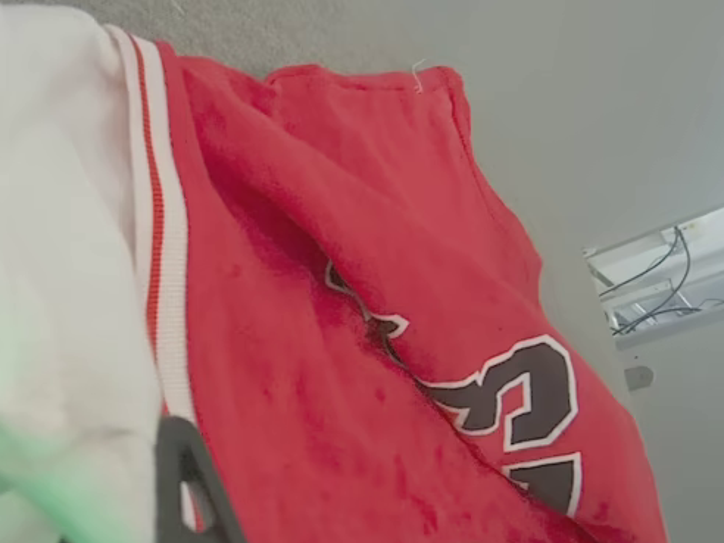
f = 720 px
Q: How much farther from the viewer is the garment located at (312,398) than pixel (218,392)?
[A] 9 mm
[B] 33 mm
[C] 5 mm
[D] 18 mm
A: [B]
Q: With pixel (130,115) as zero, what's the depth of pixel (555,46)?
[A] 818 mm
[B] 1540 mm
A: [A]
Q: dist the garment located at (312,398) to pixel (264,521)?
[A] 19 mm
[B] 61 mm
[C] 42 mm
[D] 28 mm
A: [C]
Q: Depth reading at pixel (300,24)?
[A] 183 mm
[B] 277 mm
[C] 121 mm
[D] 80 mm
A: [B]
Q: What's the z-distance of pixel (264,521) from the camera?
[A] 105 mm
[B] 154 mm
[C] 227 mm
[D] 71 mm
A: [B]
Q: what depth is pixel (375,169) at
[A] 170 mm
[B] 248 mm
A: [B]
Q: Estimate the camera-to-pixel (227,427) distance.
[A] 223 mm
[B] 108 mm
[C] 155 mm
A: [C]
